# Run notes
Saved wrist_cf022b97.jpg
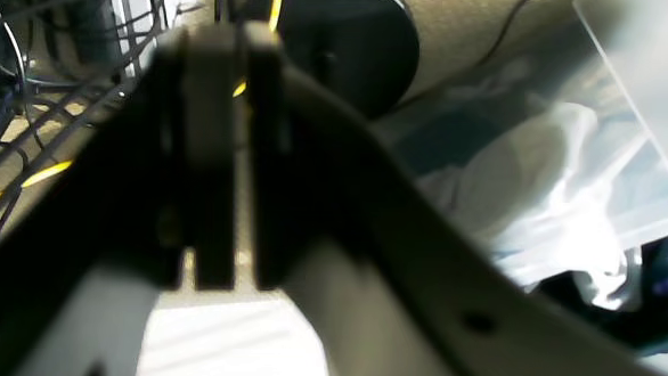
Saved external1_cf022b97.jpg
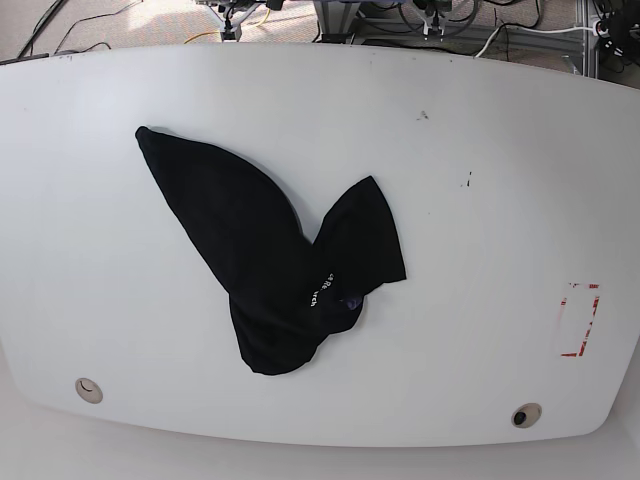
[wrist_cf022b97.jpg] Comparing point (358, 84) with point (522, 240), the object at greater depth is point (358, 84).
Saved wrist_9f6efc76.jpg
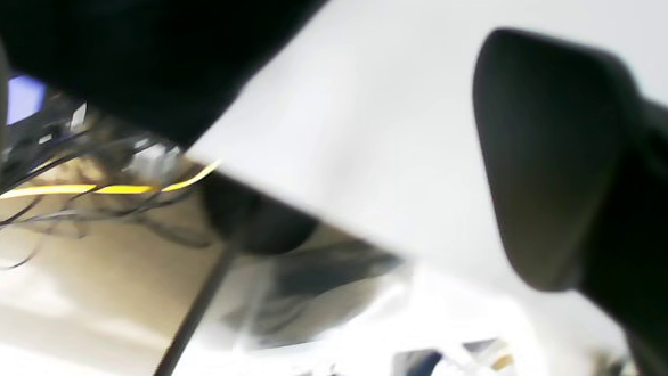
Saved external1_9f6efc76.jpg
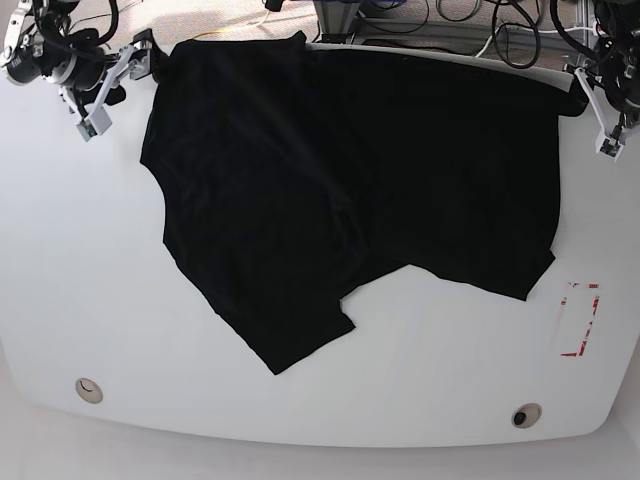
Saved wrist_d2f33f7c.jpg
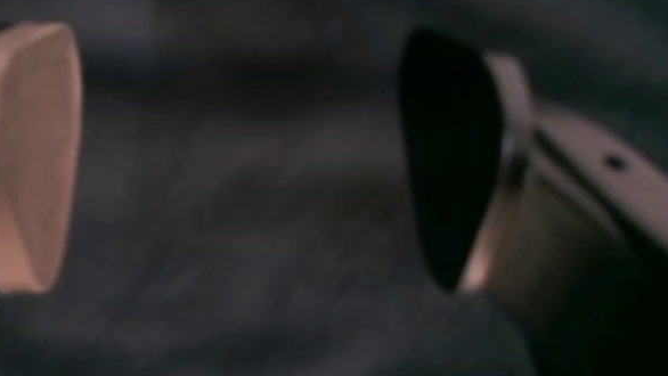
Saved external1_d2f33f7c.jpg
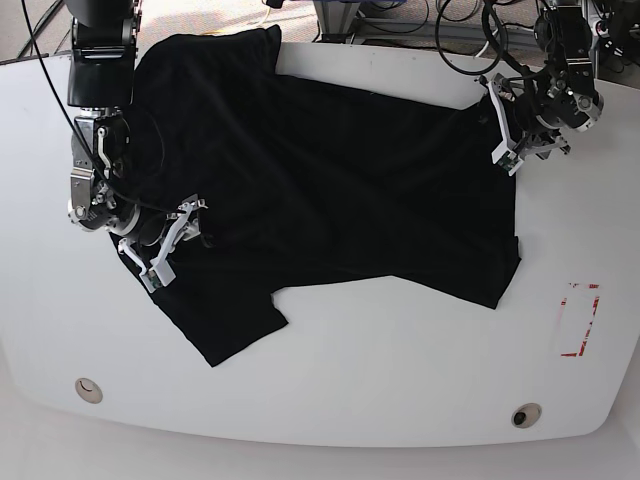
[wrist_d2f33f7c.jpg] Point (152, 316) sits 6.7 inches from the camera.
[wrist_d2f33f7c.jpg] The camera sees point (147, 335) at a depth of 6.7 inches.
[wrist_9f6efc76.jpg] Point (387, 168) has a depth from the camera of 7.8 inches.
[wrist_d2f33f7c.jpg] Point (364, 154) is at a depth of 6.6 inches.
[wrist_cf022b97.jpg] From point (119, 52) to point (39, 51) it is 3.9 inches.
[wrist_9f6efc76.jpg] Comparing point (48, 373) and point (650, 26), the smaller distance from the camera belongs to point (650, 26).
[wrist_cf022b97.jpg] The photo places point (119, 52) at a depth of 26.1 inches.
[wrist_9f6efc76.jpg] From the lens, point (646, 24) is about 6.9 inches away.
